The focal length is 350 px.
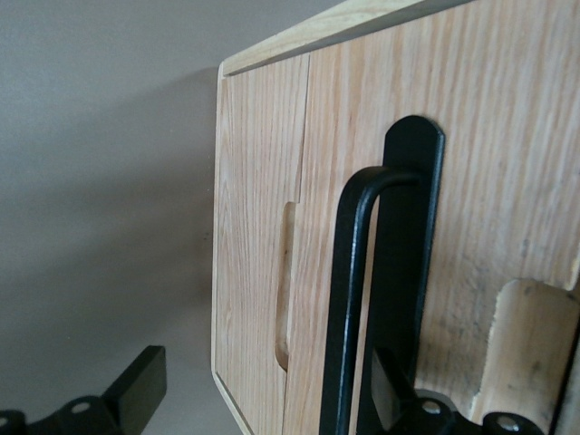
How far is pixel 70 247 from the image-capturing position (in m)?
0.319

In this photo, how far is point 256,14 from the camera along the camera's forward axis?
35.6cm

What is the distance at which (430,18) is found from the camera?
0.448 feet

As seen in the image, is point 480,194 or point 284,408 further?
point 284,408

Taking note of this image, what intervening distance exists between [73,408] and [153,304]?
0.285m

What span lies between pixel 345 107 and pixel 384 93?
0.092 ft

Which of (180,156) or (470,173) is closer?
(470,173)

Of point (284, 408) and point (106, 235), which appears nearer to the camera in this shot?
point (284, 408)

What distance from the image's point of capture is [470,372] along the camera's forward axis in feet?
0.424

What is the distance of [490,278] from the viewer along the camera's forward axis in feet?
0.398

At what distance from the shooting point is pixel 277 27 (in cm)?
36.9

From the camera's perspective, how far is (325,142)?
199 mm

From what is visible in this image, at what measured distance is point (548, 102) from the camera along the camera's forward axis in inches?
4.09

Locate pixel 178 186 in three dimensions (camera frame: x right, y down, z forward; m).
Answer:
(-0.115, -0.037, 0.356)

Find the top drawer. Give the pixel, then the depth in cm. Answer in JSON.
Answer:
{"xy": [472, 181], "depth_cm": 12.5}

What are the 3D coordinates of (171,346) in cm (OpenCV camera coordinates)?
(-13.4, 13.8, 38.9)

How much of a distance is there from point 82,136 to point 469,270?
0.320m

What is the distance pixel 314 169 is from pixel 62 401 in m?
0.338
